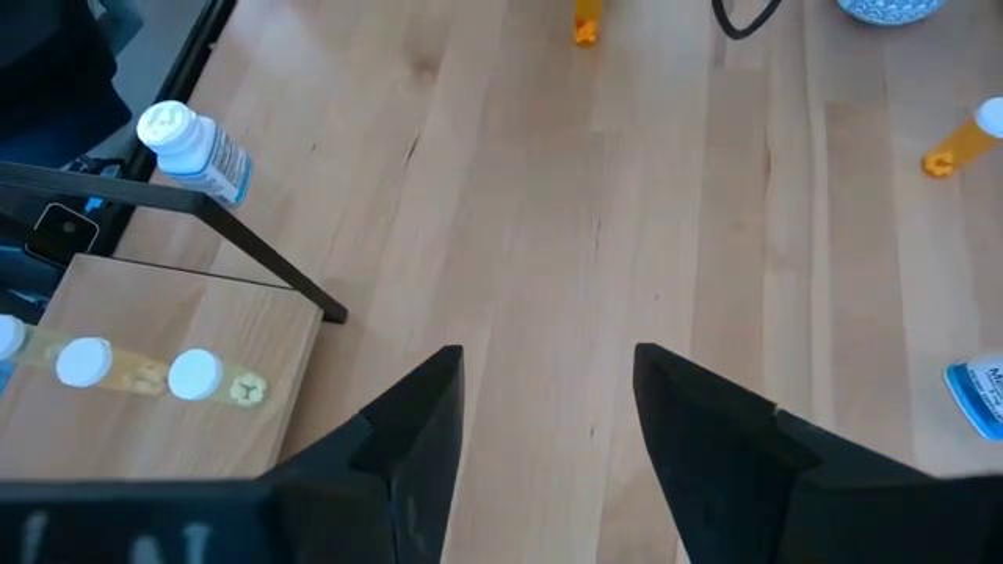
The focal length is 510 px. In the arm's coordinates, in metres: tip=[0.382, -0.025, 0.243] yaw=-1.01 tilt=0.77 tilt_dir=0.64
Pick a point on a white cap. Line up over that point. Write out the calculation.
White cap: pixel (196, 368)
Spot straight below the gripper: (543, 457)
Offset right in the picture: about -0.183 m
Offset up in the picture: about 0.036 m
Picture right, in the arm's axes = (cos(yaw), sin(yaw)) = (cos(-1.01), sin(-1.01)) = (0.532, -0.847)
Picture up, in the arm's axes = (-sin(yaw), cos(yaw)) = (0.847, 0.532)
Move = offset right * picture right + offset up * picture up = -0.183 * (0.532, -0.847) + 0.036 * (0.847, 0.532) = (-0.067, 0.174) m
Goal = tip + move = (0.382, -0.025) + (-0.067, 0.174) = (0.315, 0.149) m
Distance to move = sqrt((-0.067)^2 + 0.174^2) = 0.186 m
Already lined up (within 0.02 m)? 0.186 >= 0.02, so no
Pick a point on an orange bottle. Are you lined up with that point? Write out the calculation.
Orange bottle: pixel (977, 135)
Spot straight below the gripper: (543, 457)
Offset right in the picture: about 0.299 m
Offset up in the picture: about 0.200 m
Picture right, in the arm's axes = (cos(yaw), sin(yaw)) = (cos(-1.01), sin(-1.01)) = (0.532, -0.847)
Picture up, in the arm's axes = (-sin(yaw), cos(yaw)) = (0.847, 0.532)
Move = offset right * picture right + offset up * picture up = 0.299 * (0.532, -0.847) + 0.200 * (0.847, 0.532) = (0.328, -0.147) m
Goal = tip + move = (0.382, -0.025) + (0.328, -0.147) = (0.710, -0.172) m
Distance to move = sqrt(0.328^2 + (-0.147)^2) = 0.359 m
Lined up (within 0.02 m)? 0.359 >= 0.02, so no
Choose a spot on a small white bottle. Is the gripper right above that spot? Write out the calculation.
Small white bottle: pixel (207, 163)
Spot straight below the gripper: (543, 457)
Offset right in the picture: about -0.248 m
Offset up in the picture: about 0.207 m
Picture right, in the arm's axes = (cos(yaw), sin(yaw)) = (cos(-1.01), sin(-1.01)) = (0.532, -0.847)
Picture up, in the arm's axes = (-sin(yaw), cos(yaw)) = (0.847, 0.532)
Move = offset right * picture right + offset up * picture up = -0.248 * (0.532, -0.847) + 0.207 * (0.847, 0.532) = (0.043, 0.320) m
Goal = tip + move = (0.382, -0.025) + (0.043, 0.320) = (0.425, 0.295) m
Distance to move = sqrt(0.043^2 + 0.320^2) = 0.323 m
Lined up (within 0.02 m)? 0.323 >= 0.02, so no
